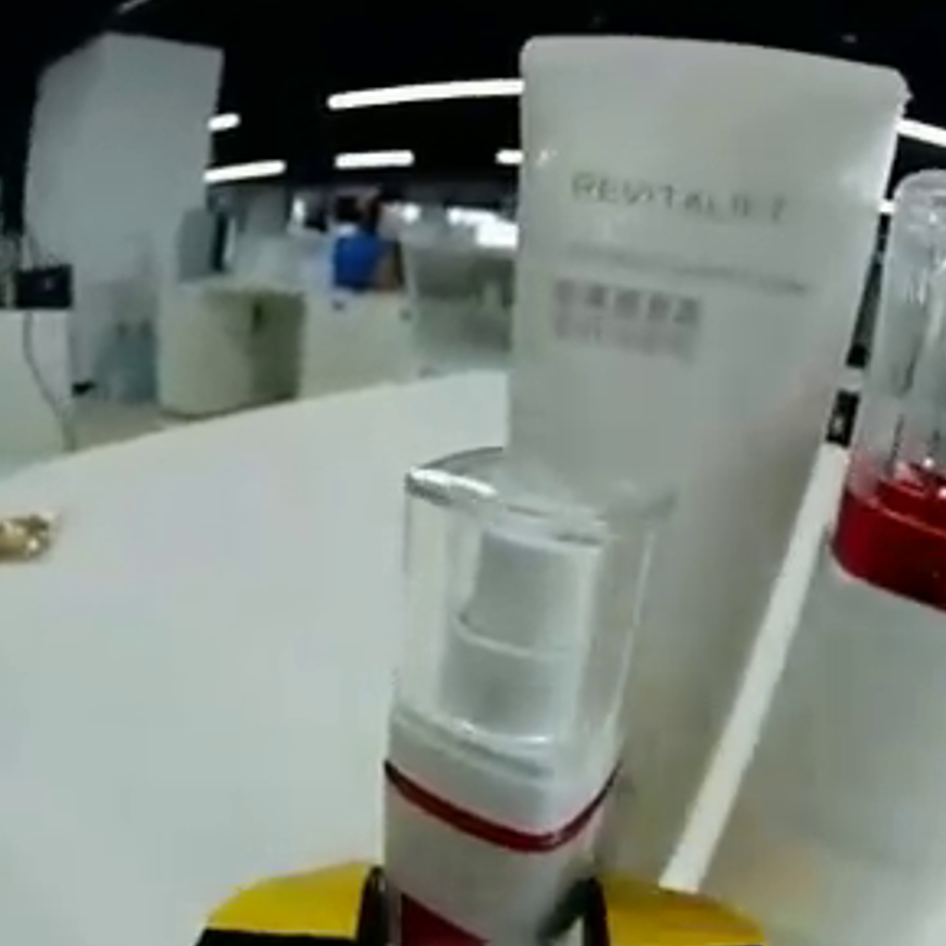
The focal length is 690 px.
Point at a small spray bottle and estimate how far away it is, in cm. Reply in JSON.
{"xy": [526, 575], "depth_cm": 7.6}
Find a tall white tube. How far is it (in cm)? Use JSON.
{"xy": [699, 174], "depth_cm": 8.1}
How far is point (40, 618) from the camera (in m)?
0.253
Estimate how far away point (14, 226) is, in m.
3.339
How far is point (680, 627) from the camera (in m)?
0.100
